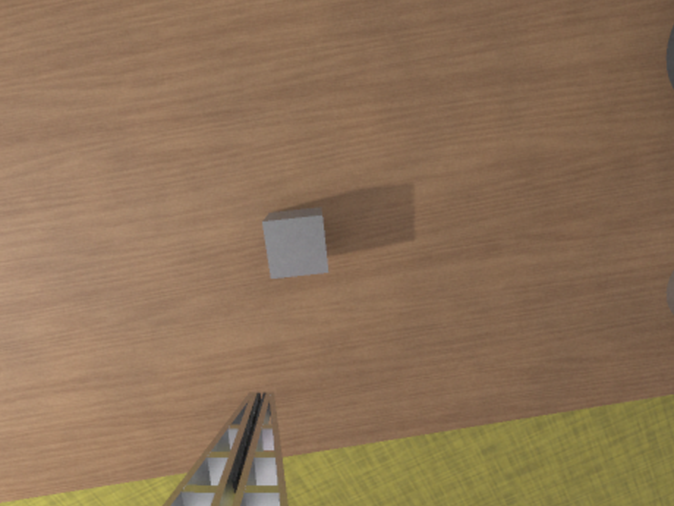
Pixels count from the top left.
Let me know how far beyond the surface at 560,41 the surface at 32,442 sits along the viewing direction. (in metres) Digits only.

0.055

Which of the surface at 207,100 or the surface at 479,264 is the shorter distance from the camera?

surface at 207,100

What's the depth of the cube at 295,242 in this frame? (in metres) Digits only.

0.236

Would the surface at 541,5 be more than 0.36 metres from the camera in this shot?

No.

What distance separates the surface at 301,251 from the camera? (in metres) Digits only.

0.238

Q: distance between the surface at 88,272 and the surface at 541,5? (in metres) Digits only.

0.379

